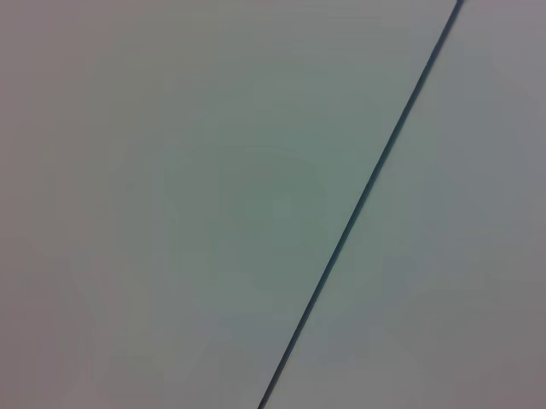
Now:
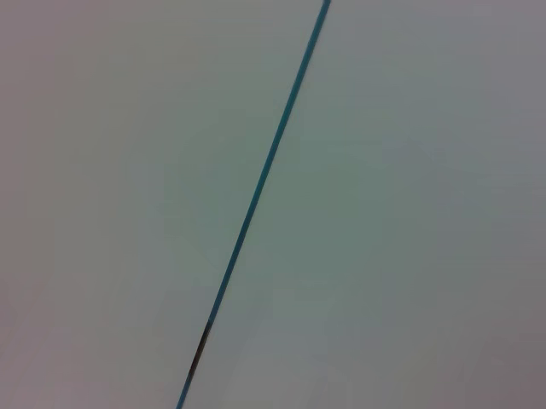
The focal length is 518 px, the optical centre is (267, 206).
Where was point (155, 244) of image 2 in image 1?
[222, 318]
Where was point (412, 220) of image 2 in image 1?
[469, 319]
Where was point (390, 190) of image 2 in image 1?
[450, 289]
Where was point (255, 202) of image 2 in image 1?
[320, 288]
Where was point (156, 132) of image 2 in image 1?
[236, 216]
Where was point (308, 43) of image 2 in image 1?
[383, 150]
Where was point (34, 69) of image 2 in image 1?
[135, 152]
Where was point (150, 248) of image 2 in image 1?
[217, 321]
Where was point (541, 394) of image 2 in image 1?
out of view
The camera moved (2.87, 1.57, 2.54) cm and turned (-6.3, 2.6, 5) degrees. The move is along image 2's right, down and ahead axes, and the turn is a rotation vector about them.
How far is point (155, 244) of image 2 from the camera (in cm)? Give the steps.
In image 1: (222, 318)
Lens distortion: small
Without the rotation = (222, 318) rotated by (6.3, -2.6, -5) degrees = (207, 264)
Disparity in x = 207 − 155 = 52 px
Pixels from centre = 207 − 267 = -60 px
Depth = (focal length × move right − pixels from centre × move ahead) ÷ disparity = (518 × 2.87 − (-60) × 2.54) ÷ 52 = (1486.66 − (-152.4)) ÷ 52 = 1639.06 ÷ 52 = 31.5 cm
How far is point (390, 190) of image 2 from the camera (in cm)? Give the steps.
In image 1: (450, 289)
Lens distortion: small
Without the rotation = (450, 289) rotated by (6.3, -2.6, -5) degrees = (426, 216)
Disparity in x = 426 − 390 = 36 px
Pixels from centre = 426 − 267 = 159 px
Depth = (focal length × move right − pixels from centre × move ahead) ÷ disparity = (518 × 2.87 − 159 × 2.54) ÷ 36 = (1486.66 − 403.86) ÷ 36 = 1082.8 ÷ 36 = 30.1 cm
